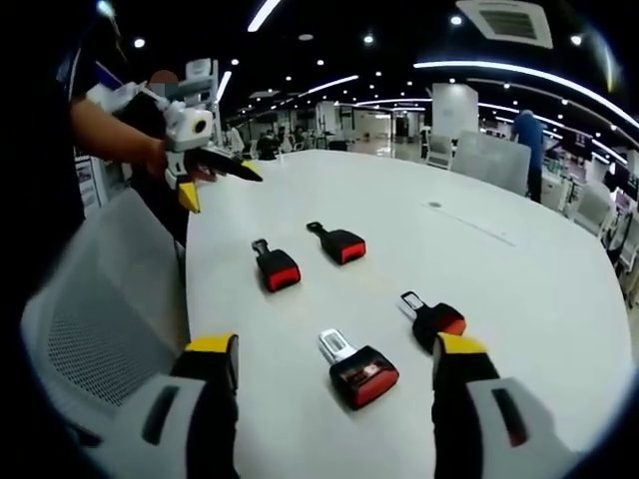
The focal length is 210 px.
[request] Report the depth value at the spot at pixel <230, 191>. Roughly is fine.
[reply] Around 77 centimetres.
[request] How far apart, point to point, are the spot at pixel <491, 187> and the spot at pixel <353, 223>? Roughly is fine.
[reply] Around 81 centimetres.
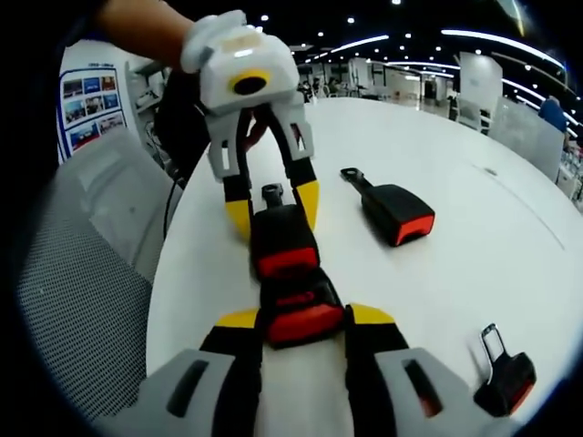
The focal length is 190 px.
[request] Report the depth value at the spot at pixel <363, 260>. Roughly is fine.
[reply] Around 15 centimetres.
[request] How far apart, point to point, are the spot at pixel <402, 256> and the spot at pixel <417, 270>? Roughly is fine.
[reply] Around 2 centimetres.
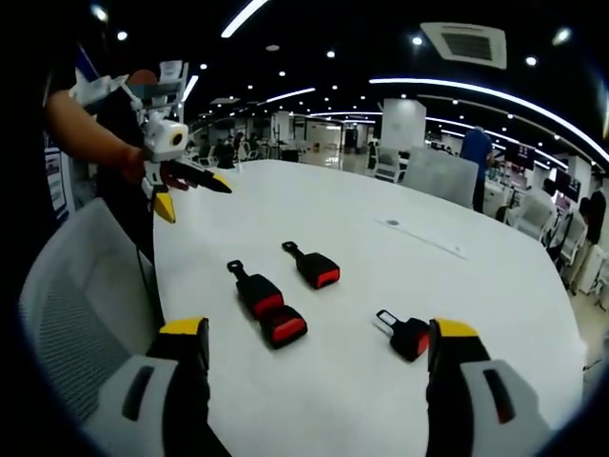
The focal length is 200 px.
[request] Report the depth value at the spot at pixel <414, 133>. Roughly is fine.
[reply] Around 403 centimetres.
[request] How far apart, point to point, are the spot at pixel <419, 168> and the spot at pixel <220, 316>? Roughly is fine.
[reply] Around 123 centimetres.
